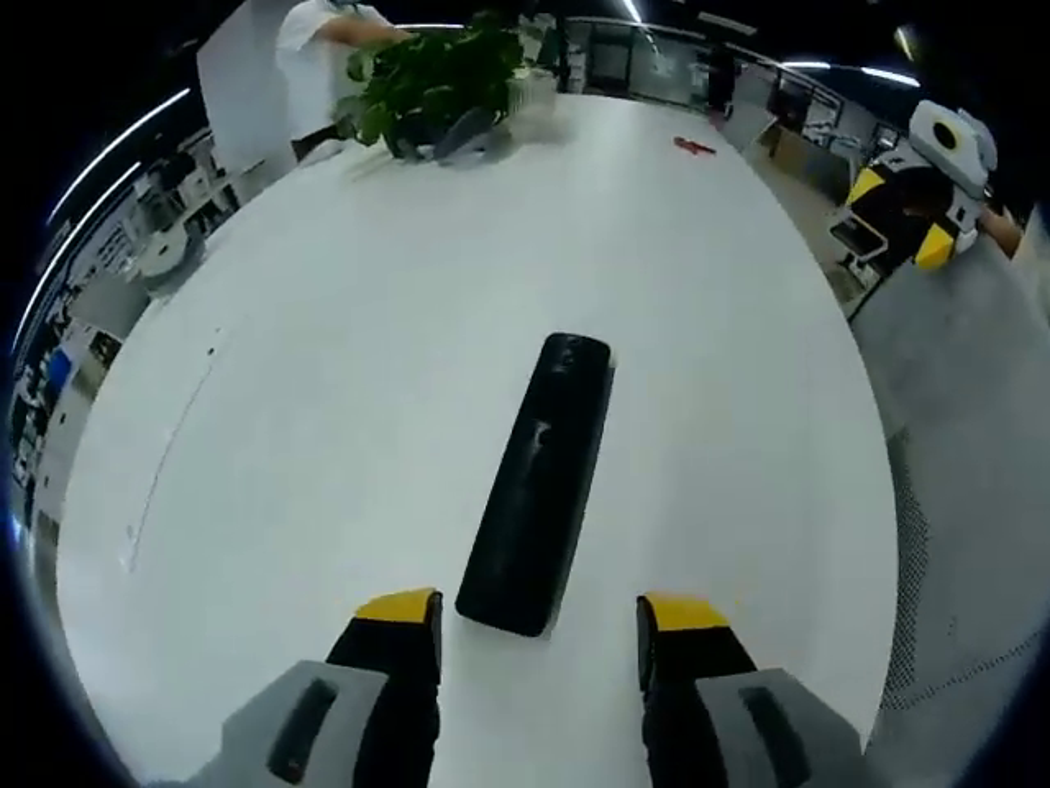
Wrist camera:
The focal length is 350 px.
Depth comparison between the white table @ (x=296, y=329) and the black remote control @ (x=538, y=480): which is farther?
white table
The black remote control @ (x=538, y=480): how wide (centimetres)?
4
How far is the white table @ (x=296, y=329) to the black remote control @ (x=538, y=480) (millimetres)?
238
